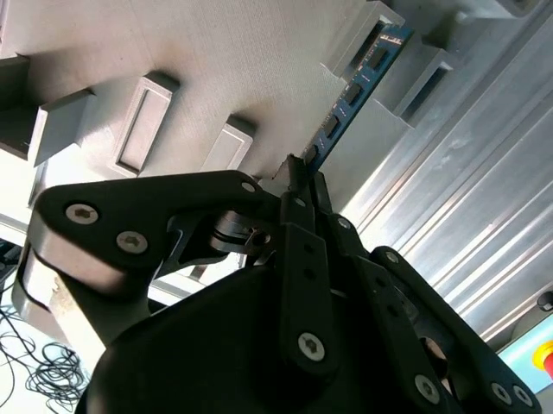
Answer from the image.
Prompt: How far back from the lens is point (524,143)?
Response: 8.0in

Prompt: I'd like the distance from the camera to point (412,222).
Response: 9.1in

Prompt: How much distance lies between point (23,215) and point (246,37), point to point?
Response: 7.7in

